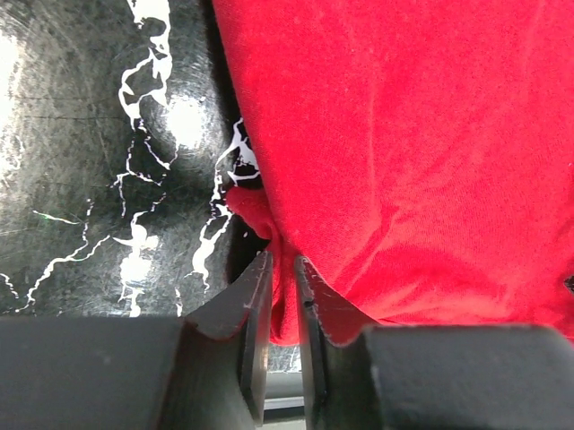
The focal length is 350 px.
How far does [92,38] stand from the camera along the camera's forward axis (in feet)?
0.411

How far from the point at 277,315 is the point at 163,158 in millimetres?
90

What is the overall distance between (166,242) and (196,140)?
5.1 cm

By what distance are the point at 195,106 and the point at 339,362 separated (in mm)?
132

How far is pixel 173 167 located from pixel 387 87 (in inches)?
4.68

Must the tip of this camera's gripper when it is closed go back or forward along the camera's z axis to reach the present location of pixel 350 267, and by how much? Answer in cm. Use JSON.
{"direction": "forward", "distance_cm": 4.1}

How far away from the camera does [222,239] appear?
0.179m

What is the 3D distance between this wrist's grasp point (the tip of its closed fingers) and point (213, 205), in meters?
0.048

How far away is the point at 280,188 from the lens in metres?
0.151

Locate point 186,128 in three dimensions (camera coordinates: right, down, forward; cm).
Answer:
(-4.4, -3.9, 15.1)

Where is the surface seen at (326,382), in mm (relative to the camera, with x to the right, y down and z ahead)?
(6, 27, 57)

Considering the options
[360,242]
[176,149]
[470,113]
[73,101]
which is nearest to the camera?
[73,101]

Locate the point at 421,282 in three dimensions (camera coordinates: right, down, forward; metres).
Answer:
(0.092, 0.044, 0.240)

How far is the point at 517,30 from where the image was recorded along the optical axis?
216 millimetres

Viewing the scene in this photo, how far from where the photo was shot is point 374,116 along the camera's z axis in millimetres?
189

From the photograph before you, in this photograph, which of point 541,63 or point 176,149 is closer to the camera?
point 176,149

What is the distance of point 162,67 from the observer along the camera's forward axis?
139 millimetres

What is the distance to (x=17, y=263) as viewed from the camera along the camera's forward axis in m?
0.141

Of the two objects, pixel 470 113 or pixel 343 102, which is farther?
pixel 470 113

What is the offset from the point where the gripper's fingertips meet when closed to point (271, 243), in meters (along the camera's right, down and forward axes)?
(-0.006, -0.008, 0.014)

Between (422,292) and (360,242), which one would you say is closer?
(360,242)

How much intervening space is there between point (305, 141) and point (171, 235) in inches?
3.01

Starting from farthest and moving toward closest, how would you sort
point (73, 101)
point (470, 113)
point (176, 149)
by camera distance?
1. point (470, 113)
2. point (176, 149)
3. point (73, 101)

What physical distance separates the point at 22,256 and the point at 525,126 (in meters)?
0.313

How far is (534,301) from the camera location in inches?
13.71

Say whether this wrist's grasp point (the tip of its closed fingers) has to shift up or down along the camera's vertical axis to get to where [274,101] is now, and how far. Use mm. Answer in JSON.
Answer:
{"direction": "up", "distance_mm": 66}

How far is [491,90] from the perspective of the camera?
224 millimetres
